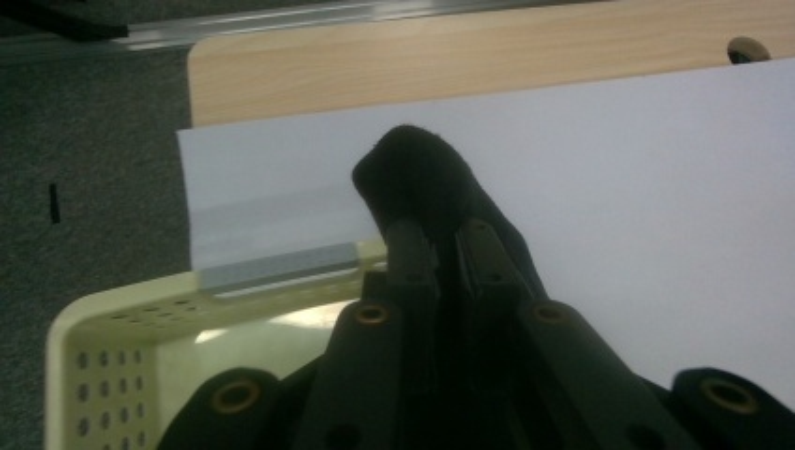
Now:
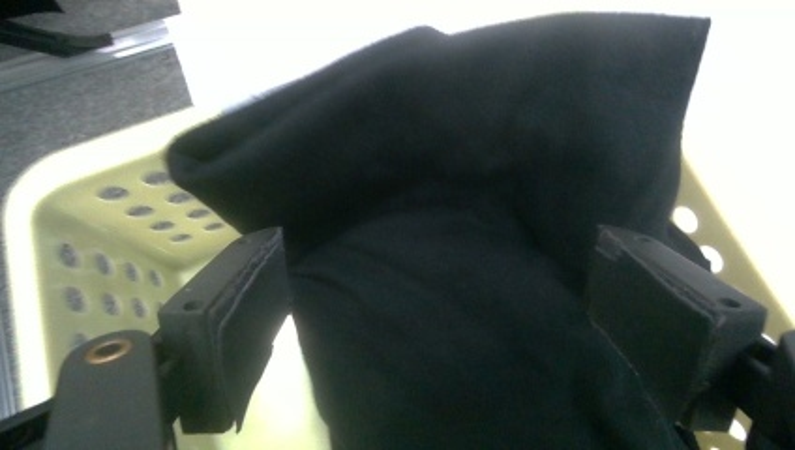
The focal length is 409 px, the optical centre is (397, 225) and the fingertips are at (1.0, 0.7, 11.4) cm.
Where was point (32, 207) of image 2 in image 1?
[65, 333]
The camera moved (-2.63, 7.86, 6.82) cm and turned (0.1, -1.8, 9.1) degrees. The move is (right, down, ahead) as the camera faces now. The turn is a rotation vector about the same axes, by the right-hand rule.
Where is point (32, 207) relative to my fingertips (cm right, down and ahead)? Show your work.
Same point in image 1: (65, 333)
Lens distortion: small
Corrected for the turn = (65, 333) rotated by (-0.1, 1.8, -9.1) degrees = (106, 380)
Shift in y = 380 - 207 = 173 px
Pixels from centre = 380 - 225 = 155 px
Depth = (focal length * move down - pixels from centre * move ahead) / shift = (409 * 7.86 - 155 * 6.82) / 173 = (3214.74 - 1057.1) / 173 = 2157.64 / 173 = 12.5 cm
Right of the camera = (x - centre x) * depth / focal length = (32 - 397) * 12.5 / 409 = -11.2 cm
Down from the camera = (y - centre y) * depth / focal length = (207 - 225) * 12.5 / 409 = -0.6 cm
From the fingertips = (right, down, depth) - fingertips = (-11.2, -0.6, 12.5) - (1.0, 0.7, 11.4) = (-12.2, -1.3, 1.1) cm
Between the fingers? no
